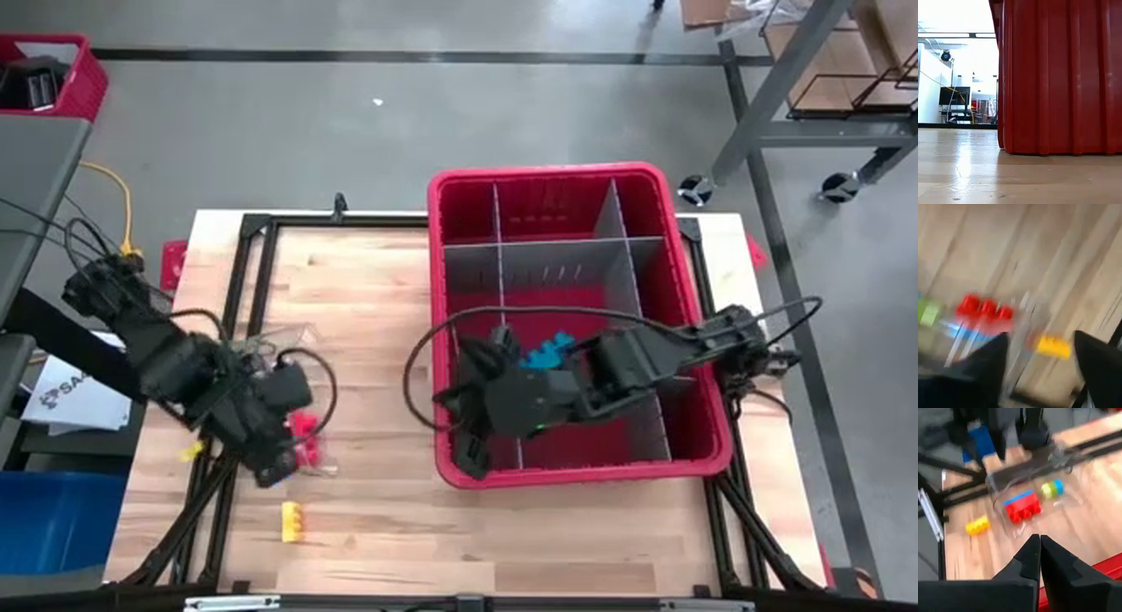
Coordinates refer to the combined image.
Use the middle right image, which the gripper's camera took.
Quick check: how far is the red block @ (985,310) from the spot at (1082,389) (metres)? No need to be exact.
Answer: About 0.27 m
In three-dimensional space, how far apart are the spot at (948,285) and the spot at (1053,220) (metres)? No need to be exact.
Answer: About 0.22 m
The yellow block @ (1053,347) is how far from the camera (metres)? No need to be exact.
Answer: About 0.34 m
From this vantage point, how far off is the spot at (1053,220) (metres)? No need to be exact.
Answer: About 0.33 m
